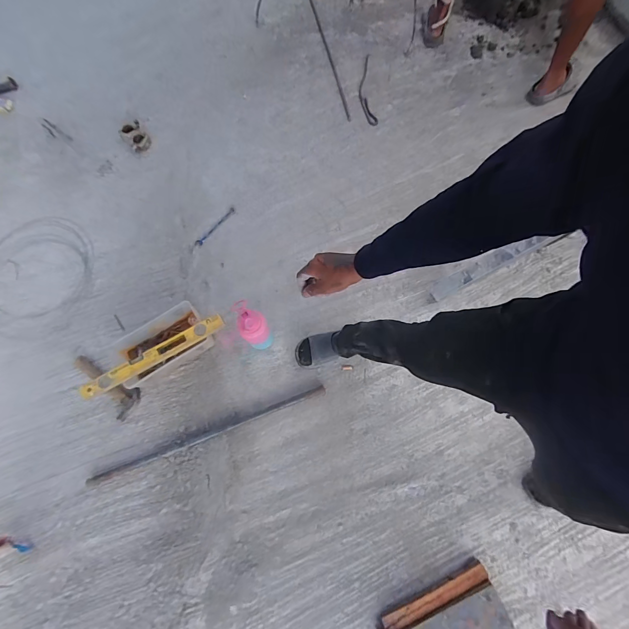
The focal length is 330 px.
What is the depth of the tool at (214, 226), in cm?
126.8
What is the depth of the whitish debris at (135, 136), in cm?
133.4
